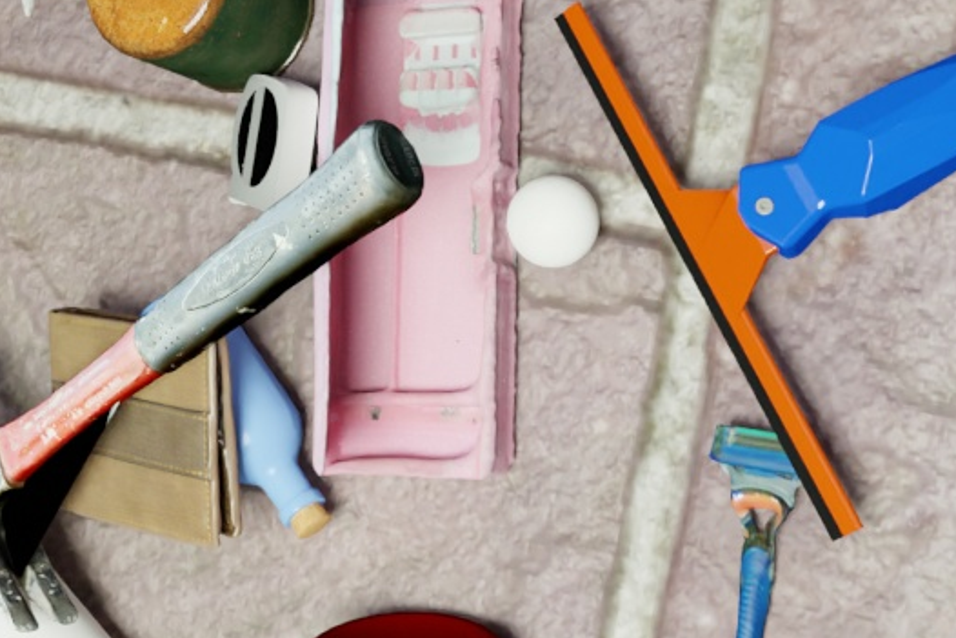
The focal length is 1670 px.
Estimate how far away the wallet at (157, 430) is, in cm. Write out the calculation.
Edge pixels: (128, 318), (128, 528)
Real size ≈ 9.8 cm
Size in pixels = 528 - 318 = 210 px
Depth = focal length · real size / size in pixels = 1670 · 9.8 / 210 = 77.9 cm
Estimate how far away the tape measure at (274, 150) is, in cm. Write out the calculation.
Edge pixels: (276, 76), (264, 210)
Real size ≈ 6.4 cm
Size in pixels = √((276 - 264)² + (210 - 76)²) = 135 px
Depth = focal length · real size / size in pixels = 1670 · 6.4 / 135 = 79.2 cm
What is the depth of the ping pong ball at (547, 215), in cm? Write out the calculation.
Edge pixels: (504, 221), (601, 221)
Real size ≈ 4.2 cm
Size in pixels = 601 - 504 = 97 px
Depth = focal length · real size / size in pixels = 1670 · 4.2 / 97 = 72.3 cm
